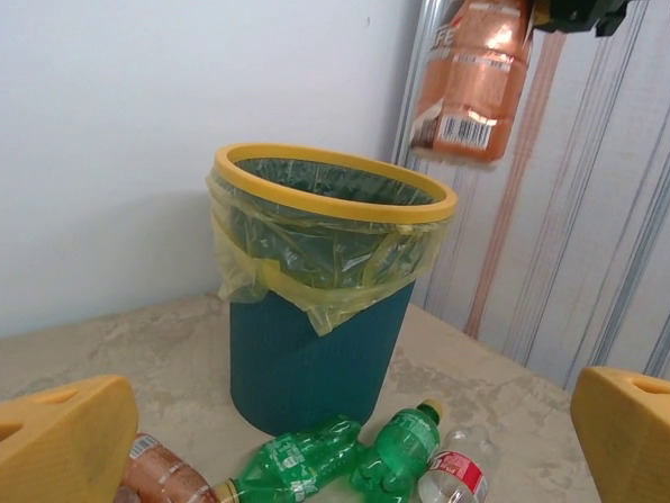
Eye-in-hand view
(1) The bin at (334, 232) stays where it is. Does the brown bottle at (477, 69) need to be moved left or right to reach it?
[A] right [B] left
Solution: B
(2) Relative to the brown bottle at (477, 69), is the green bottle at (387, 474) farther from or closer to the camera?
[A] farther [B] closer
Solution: A
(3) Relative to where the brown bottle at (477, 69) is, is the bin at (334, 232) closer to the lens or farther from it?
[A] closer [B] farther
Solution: B
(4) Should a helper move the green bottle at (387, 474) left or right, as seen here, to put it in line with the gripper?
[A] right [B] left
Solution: B
